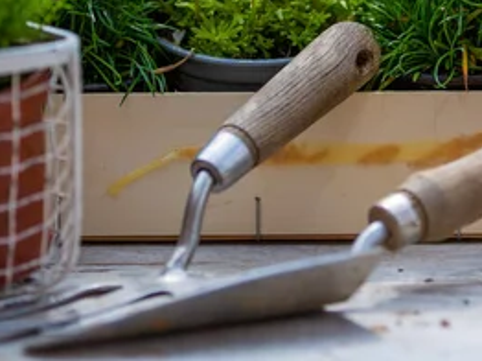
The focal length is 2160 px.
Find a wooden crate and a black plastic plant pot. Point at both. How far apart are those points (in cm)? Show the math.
Wooden crate: at (315, 159), depth ≈ 106.4 cm
Black plastic plant pot: at (218, 70), depth ≈ 106.8 cm
Offset in the image plane ≈ 6.5 cm
Depth offset = 106.8 − 106.4 = 0.4 cm
Straight-line distance = √(offset in the image plane² + depth offset²) = √(6.5² + 0.4²) = 6.5 cm
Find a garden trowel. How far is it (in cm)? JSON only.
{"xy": [390, 225], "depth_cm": 95.9}
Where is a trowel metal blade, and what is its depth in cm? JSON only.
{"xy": [230, 301], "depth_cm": 91.1}
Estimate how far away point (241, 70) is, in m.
1.066
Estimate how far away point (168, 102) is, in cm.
105.9
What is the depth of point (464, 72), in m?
1.059
